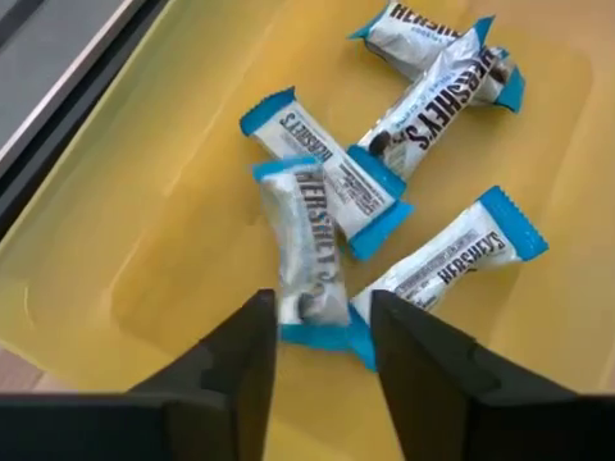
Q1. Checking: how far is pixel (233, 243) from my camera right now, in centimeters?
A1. ~19.8 cm.

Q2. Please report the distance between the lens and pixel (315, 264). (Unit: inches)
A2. ~6.7 in.

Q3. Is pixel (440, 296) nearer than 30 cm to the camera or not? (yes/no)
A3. Yes.

